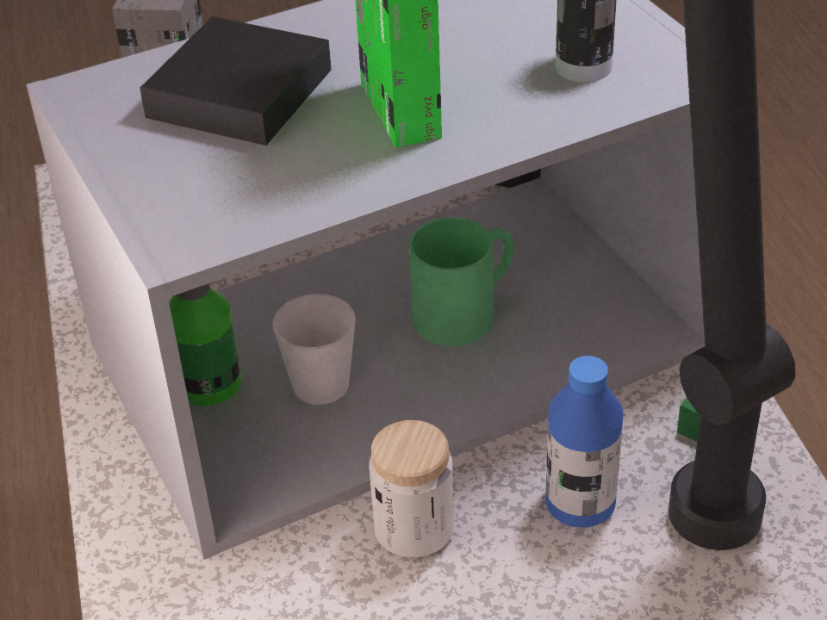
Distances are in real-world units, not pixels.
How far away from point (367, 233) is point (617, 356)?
0.32 metres

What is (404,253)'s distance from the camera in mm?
1466

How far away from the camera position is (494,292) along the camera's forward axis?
1.42 meters

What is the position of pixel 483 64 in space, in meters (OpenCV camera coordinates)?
(0.058, -0.204, 1.203)

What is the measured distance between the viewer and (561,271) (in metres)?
1.44

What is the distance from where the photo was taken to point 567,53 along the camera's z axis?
116.6 centimetres

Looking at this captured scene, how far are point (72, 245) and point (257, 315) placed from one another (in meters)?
0.20

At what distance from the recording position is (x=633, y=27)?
1237 mm

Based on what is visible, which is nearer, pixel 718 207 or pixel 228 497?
pixel 718 207

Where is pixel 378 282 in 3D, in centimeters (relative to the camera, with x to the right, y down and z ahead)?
(-3.4, -2.7, 143.3)

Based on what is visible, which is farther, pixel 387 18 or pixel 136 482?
pixel 136 482

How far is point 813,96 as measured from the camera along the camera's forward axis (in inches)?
124.59

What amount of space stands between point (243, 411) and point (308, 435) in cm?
6.9

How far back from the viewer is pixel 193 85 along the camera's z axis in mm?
1140

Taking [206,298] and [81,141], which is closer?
[81,141]

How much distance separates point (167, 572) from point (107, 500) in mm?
100

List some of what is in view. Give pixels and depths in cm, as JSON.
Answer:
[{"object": "bottle", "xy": [206, 345], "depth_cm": 126.6}]

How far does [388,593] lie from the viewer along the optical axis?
3.825 feet
